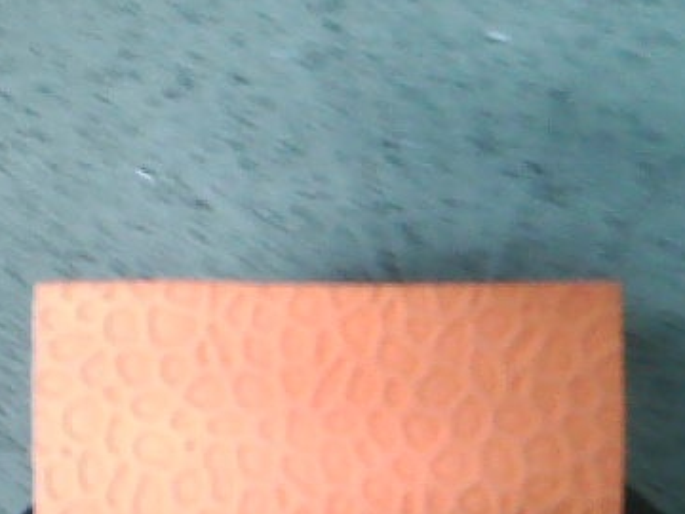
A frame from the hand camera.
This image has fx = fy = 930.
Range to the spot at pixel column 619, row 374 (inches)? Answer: 3.7
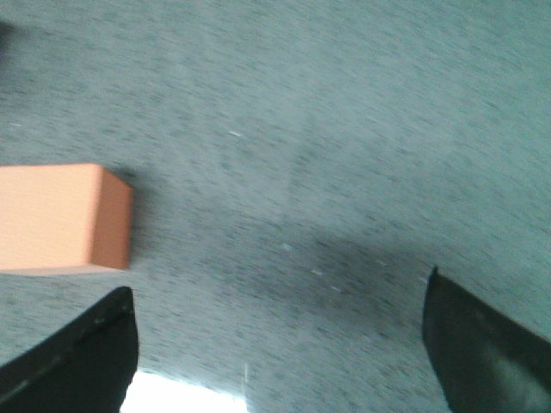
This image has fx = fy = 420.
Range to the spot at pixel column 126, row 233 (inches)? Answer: 11.6
